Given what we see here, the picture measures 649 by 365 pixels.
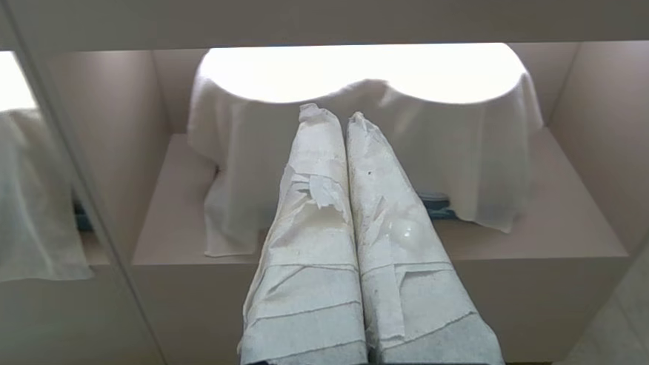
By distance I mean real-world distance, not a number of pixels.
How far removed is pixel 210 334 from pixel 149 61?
0.539 metres

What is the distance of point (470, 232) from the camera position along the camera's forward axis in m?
0.849

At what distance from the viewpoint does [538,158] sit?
0.996 metres

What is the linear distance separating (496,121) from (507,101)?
33mm

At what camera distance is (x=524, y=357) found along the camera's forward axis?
1.069 m

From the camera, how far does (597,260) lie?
827mm

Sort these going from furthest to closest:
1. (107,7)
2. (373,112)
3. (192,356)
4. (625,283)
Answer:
(625,283) → (192,356) → (373,112) → (107,7)

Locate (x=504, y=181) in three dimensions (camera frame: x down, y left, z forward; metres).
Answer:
(-0.004, -0.286, 0.780)

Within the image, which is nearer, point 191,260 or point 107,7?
point 107,7

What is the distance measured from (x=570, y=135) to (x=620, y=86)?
0.562 ft

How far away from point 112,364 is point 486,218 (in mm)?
825

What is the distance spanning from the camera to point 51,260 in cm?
77.2

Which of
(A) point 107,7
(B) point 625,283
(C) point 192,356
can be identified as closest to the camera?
(A) point 107,7

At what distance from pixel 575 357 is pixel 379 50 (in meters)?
0.862

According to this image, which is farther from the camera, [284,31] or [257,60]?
[257,60]

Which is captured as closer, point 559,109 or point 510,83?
point 510,83

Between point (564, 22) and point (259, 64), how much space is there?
0.431 metres

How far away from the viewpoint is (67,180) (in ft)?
2.558

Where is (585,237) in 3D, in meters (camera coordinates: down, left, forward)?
(0.093, -0.447, 0.848)

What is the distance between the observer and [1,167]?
0.732m

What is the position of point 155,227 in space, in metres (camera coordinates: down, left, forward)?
(0.079, 0.299, 0.844)

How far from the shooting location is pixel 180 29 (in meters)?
0.498

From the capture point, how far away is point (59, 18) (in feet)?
1.586
